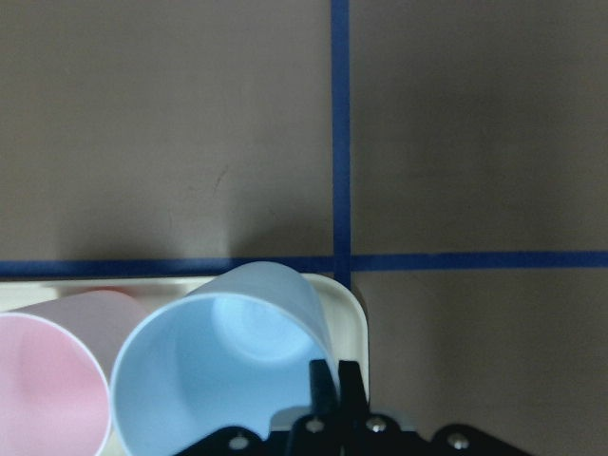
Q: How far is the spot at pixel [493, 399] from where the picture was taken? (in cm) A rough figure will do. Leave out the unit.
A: 26
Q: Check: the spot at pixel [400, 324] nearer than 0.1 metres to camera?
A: No
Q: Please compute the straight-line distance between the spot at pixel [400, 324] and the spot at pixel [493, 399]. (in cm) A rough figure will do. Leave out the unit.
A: 7
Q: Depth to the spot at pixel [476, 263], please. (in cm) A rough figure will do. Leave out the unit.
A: 25
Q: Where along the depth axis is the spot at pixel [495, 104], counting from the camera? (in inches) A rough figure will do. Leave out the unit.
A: 10
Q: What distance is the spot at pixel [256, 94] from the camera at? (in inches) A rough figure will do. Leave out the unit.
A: 10
